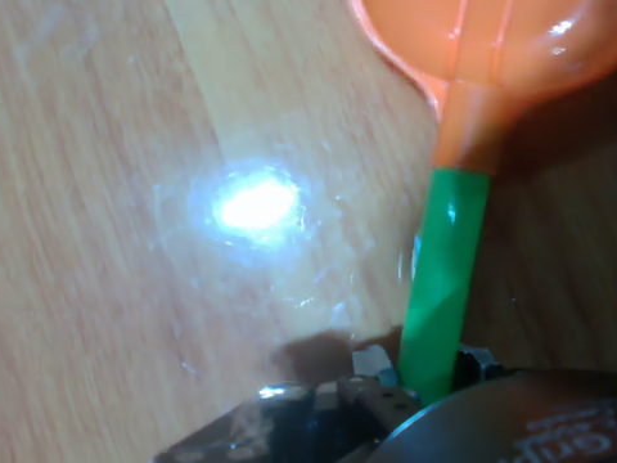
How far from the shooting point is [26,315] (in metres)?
0.231

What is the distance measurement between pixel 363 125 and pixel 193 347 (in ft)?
0.353

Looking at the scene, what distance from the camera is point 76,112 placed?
0.746ft

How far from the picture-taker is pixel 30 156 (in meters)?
0.229

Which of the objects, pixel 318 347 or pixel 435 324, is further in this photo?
pixel 318 347

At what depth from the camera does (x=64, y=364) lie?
23.1 centimetres

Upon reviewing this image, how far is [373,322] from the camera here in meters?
0.222

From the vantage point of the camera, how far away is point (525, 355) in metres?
0.218

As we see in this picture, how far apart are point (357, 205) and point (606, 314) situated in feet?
0.330

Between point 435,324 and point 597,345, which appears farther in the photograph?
point 597,345

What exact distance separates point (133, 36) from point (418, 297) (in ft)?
0.483

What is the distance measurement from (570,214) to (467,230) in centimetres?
6.9

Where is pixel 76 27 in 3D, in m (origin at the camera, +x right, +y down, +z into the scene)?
(-0.089, -0.078, 0.226)

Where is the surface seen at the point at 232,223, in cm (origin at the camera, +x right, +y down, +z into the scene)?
(-2.9, -0.3, 22.4)

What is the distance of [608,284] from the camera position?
0.704ft

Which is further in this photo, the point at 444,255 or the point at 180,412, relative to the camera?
the point at 180,412

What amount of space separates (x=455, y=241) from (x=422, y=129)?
65 millimetres

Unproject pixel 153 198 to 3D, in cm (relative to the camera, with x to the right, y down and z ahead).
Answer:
(-6.0, -1.3, 22.6)

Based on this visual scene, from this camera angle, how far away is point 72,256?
9.02 inches

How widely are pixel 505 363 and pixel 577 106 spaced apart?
9.9cm

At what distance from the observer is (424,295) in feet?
0.553
